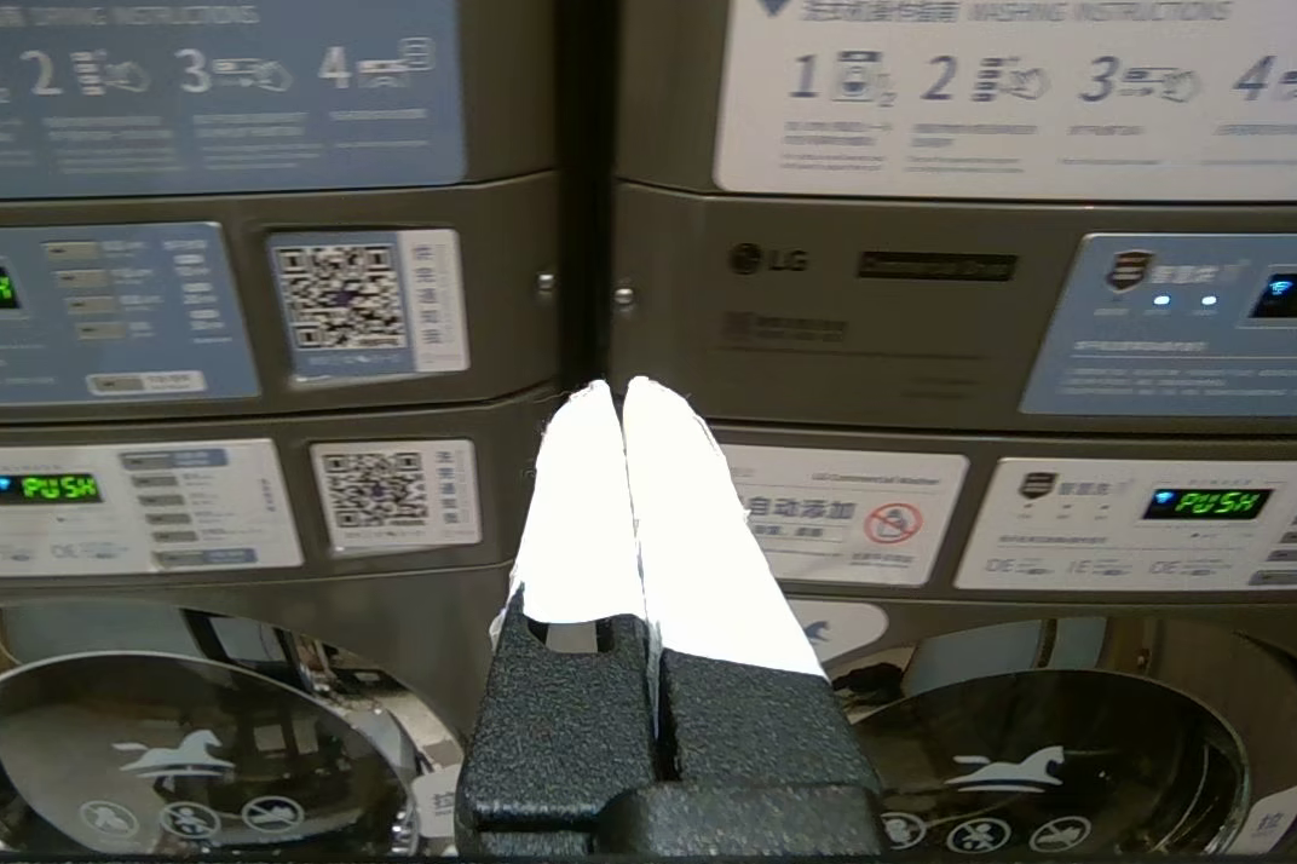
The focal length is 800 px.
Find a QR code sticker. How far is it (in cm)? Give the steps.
Position in the image: (339, 276)
Opposite edges: (283, 299), (401, 296)
Apparent size = √((401 - 283)² + (299 - 296)²) = 118 px
Physical size ≈ 6.4 cm
Depth = focal length × physical size / apparent size = 800 × 6.4 / 118 = 43.4 cm
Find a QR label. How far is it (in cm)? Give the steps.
Position in the image: (398, 485)
Opposite edges: (321, 498), (476, 490)
Apparent size = √((476 - 321)² + (498 - 490)²) = 155 px
Physical size ≈ 9.9 cm
Depth = focal length × physical size / apparent size = 800 × 9.9 / 155 = 51.1 cm
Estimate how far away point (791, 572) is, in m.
0.525
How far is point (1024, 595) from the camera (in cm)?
52.3
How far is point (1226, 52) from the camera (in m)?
0.337
